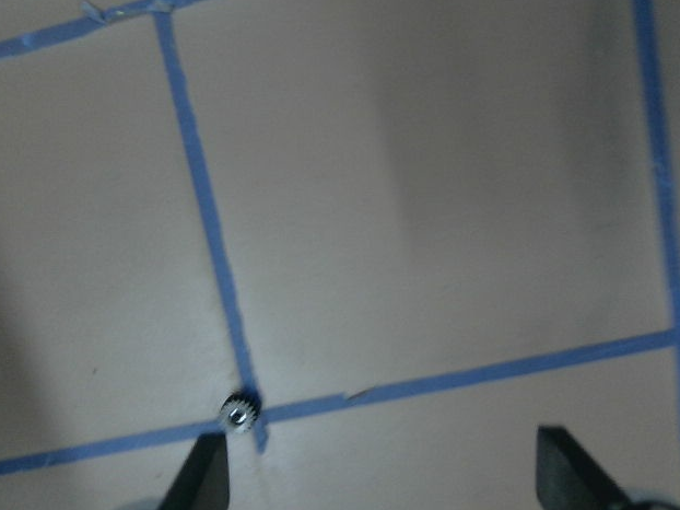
The camera sees the surface at (x=137, y=436) at a depth of 31.4 cm.
The estimated distance from the surface at (x=33, y=114) to the surface at (x=421, y=380) is 27.0 cm.
From the surface at (x=513, y=314) to the surface at (x=137, y=436) it is 23.8 cm.
The distance between the lens and the surface at (x=366, y=152) is 27.9 cm.
